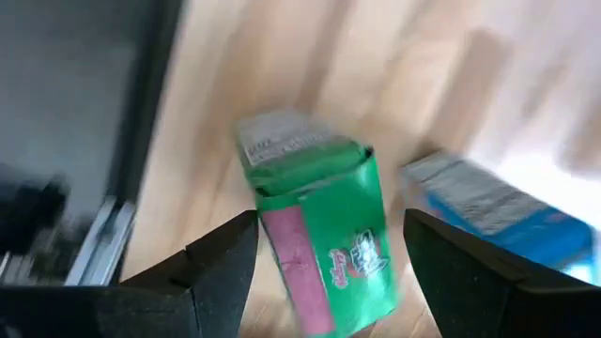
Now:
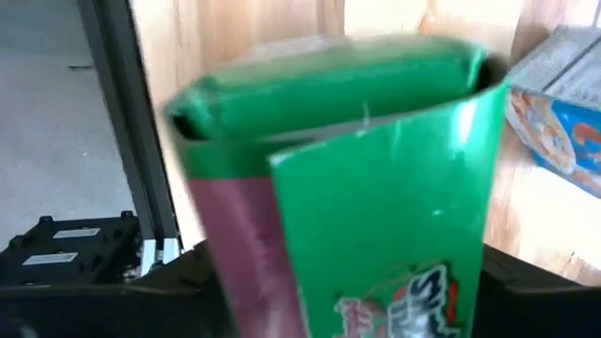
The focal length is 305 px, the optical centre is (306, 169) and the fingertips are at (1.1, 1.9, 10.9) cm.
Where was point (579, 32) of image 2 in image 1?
[449, 156]
